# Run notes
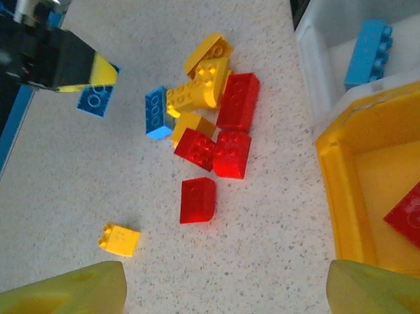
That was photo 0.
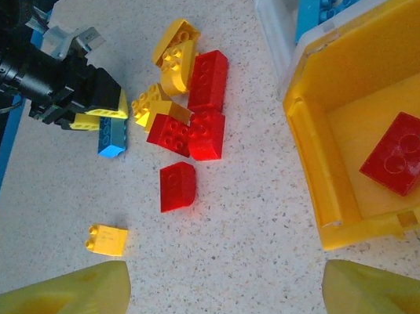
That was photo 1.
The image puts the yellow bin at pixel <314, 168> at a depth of 21.2 cm.
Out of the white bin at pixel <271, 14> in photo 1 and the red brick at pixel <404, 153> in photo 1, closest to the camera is the red brick.
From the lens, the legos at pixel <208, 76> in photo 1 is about 32.5 cm away.
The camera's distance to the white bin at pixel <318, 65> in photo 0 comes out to 26.8 cm.
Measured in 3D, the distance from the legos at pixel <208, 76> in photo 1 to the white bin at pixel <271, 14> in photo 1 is 9.0 cm.
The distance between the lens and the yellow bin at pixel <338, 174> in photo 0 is 23.2 cm.
